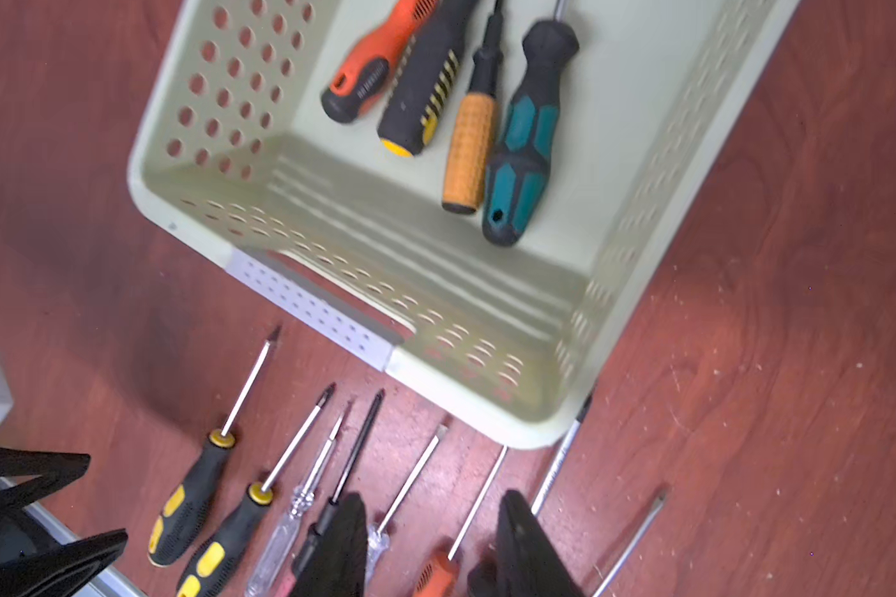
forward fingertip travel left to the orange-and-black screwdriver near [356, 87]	18.4cm
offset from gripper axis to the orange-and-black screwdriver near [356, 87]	left by 4.7cm, up by 6.9cm
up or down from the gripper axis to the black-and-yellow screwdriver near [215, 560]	down
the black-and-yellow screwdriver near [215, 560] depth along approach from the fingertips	9.5cm
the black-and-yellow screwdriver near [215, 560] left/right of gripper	left
